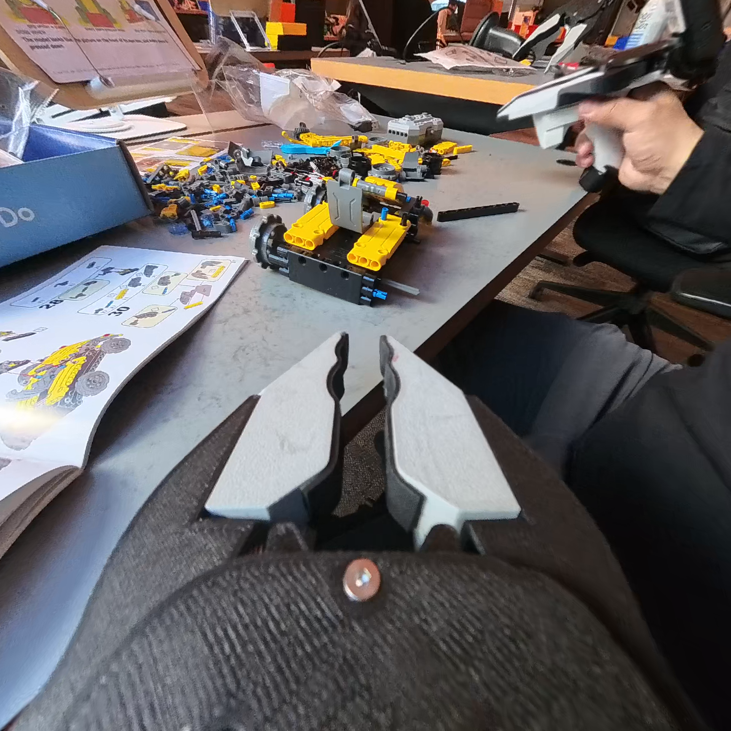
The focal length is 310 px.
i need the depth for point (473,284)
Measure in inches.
9.5
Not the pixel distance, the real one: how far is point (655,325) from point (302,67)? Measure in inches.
90.9
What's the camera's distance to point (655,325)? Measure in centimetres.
108.3
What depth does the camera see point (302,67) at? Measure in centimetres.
185.5
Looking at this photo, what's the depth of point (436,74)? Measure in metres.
0.610
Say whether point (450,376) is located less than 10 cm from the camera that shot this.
Nope.
